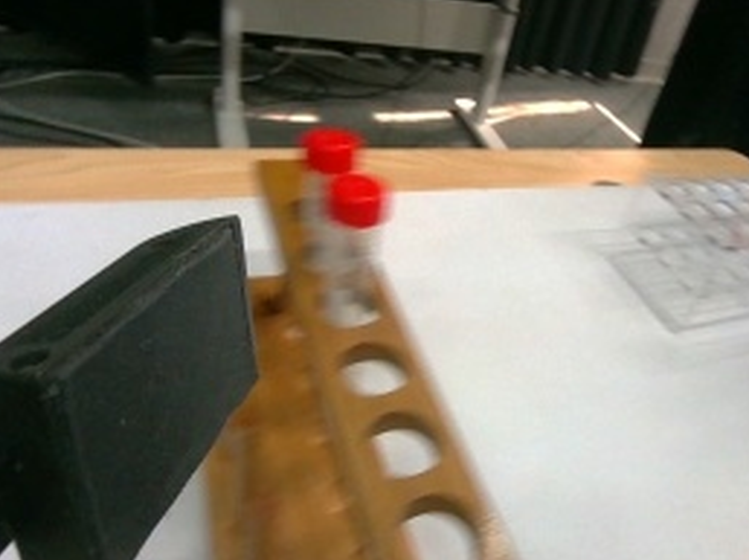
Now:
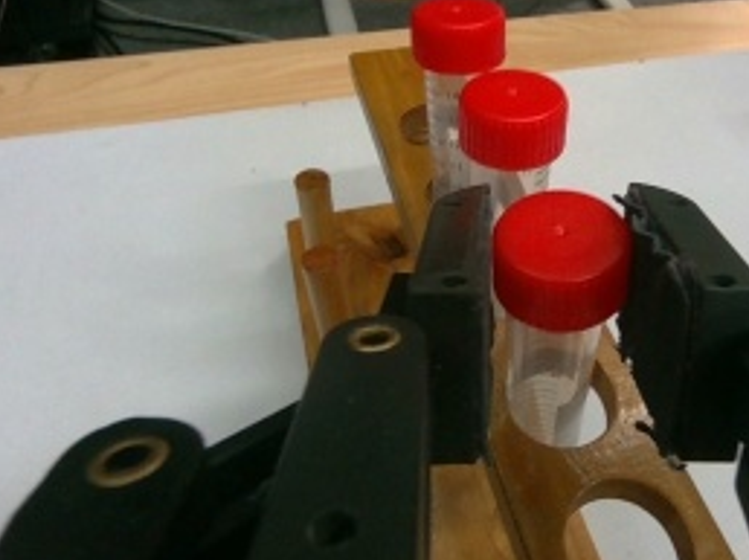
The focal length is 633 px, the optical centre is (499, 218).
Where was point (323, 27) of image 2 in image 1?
[213, 141]
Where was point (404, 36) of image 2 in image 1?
[295, 153]
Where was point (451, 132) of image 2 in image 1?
[321, 210]
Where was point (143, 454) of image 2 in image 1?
on the gripper
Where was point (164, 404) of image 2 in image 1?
hidden
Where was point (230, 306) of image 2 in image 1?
hidden
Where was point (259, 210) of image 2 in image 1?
hidden
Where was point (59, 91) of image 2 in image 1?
out of view
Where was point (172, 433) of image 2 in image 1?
on the gripper
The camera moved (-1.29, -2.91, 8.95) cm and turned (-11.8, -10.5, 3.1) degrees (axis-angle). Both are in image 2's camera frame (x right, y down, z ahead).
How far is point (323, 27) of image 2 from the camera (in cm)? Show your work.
In image 1: (213, 141)
Lens distortion: small
With the camera's turn undone = (213, 141) rotated by (11.8, 10.5, -3.1) degrees = (327, 25)
Parallax in x = 327 - 323 = 4 px, too small to triangulate
Depth by eye ≈ 155.9 cm
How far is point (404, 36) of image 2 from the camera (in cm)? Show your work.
In image 1: (295, 153)
Lens distortion: small
With the camera's turn undone = (295, 153) rotated by (11.8, 10.5, -3.1) degrees = (405, 30)
Parallax in y = 30 - 36 = -6 px, too small to triangulate
Depth by eye ≈ 41.6 cm
